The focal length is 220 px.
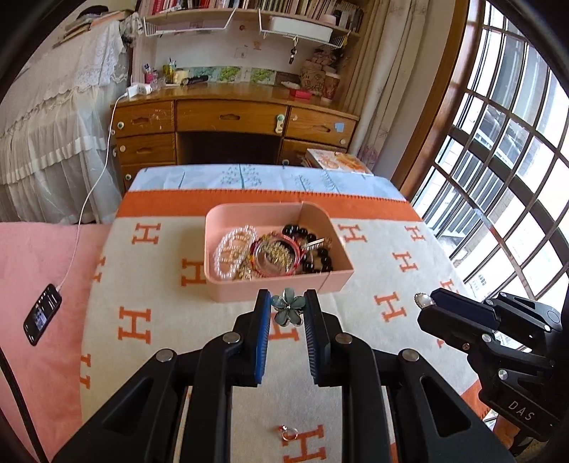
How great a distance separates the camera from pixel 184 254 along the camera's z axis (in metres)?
0.285

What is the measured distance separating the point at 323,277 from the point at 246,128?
0.844 metres

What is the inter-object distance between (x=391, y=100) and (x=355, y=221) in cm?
79.1

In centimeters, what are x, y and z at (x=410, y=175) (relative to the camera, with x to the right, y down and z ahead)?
(56.1, -29.4, 81.6)

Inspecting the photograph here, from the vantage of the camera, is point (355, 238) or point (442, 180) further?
point (442, 180)

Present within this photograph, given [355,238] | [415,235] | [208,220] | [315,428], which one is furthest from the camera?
[415,235]

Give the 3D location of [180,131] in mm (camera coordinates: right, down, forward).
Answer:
(-468, -500, 828)

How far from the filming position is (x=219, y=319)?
23.5 centimetres

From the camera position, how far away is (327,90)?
93.9 centimetres

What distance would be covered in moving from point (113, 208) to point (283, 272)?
4.005 feet

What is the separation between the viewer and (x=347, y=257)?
0.271 meters

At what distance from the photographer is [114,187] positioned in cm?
93.2

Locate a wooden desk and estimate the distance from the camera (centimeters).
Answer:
(231, 118), 81.8 centimeters

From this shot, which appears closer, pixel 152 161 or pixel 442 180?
pixel 442 180

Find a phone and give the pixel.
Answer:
(42,313)

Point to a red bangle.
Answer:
[274,255]

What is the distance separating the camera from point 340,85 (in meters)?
0.986

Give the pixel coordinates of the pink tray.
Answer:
(270, 289)

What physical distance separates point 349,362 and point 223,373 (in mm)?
43

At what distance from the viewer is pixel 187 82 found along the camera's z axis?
0.891 meters

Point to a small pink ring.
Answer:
[288, 433]

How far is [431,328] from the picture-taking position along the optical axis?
105 millimetres

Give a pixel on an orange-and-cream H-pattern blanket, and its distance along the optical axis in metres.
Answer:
[149,285], 0.242 metres
